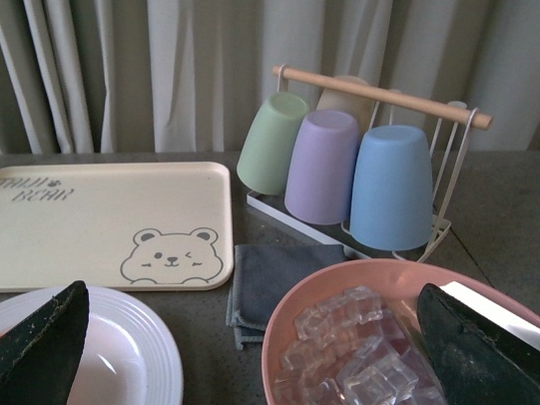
fingertips to the plate at (126, 394): 26.2 centimeters
end effector to the cup rack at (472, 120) axial: 27.1 centimeters
required lateral move for the cup rack: right
